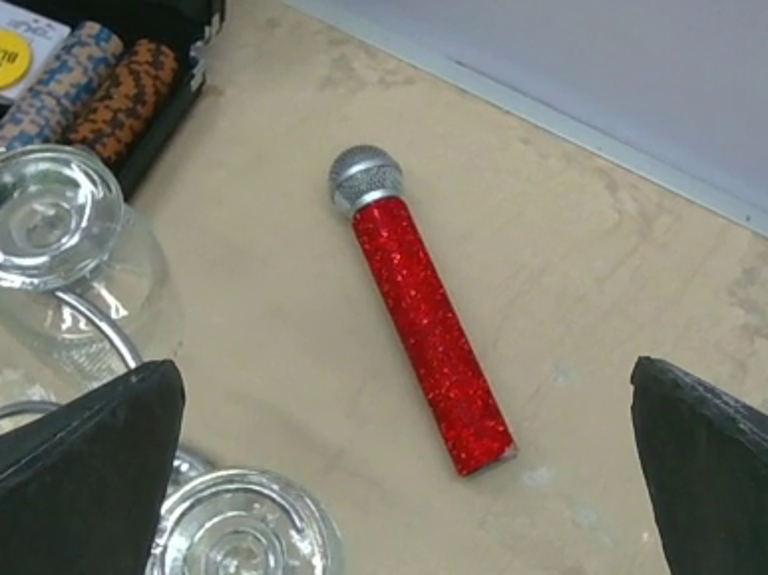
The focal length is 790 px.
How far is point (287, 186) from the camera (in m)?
0.556
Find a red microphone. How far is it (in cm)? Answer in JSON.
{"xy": [367, 182], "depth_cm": 51.2}
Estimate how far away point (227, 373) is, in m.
0.493
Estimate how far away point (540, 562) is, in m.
0.465
